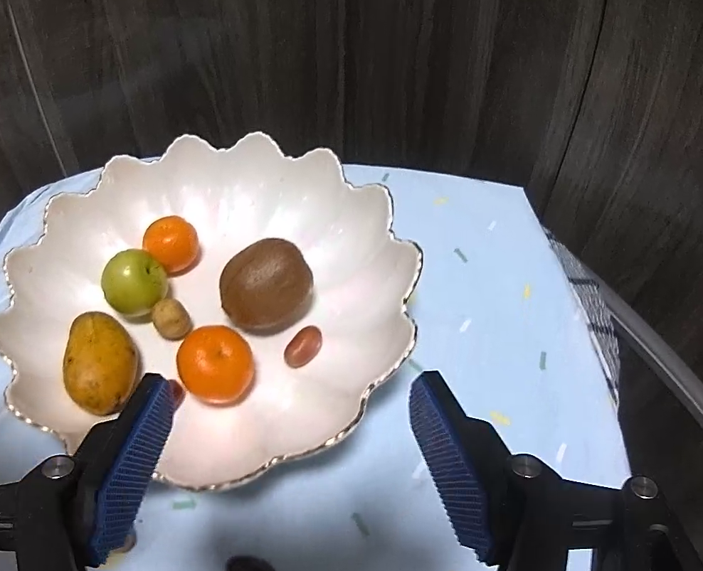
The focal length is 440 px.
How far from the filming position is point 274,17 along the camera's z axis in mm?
502

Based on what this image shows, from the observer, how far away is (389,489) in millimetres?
236

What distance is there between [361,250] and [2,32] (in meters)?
0.451

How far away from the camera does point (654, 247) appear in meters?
0.341

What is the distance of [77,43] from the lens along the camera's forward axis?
370 millimetres

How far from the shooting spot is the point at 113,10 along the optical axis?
1.216 ft

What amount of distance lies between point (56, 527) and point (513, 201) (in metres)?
0.426

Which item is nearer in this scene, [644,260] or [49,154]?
[644,260]

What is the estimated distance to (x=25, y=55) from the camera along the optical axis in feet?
1.107

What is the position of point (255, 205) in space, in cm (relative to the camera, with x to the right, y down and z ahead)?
(-7.9, -6.6, 35.0)

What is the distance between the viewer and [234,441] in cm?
23.9

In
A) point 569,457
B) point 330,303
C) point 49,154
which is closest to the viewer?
point 569,457

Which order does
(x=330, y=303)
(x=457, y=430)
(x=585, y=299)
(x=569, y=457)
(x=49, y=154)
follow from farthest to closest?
(x=49, y=154) → (x=585, y=299) → (x=330, y=303) → (x=569, y=457) → (x=457, y=430)

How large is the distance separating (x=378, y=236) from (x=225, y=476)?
0.186 metres

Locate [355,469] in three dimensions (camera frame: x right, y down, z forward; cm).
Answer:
(0.5, 10.9, 24.3)

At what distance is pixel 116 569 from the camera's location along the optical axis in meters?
0.185

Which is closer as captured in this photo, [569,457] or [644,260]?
[569,457]

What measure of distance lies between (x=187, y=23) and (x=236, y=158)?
10.04 inches

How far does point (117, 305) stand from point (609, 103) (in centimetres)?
43.5

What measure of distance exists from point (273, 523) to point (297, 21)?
58.9 cm

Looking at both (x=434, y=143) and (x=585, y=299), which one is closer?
(x=585, y=299)

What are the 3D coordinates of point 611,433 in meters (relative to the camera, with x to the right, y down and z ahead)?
(0.182, 0.102, 0.252)

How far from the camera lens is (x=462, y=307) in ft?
1.064
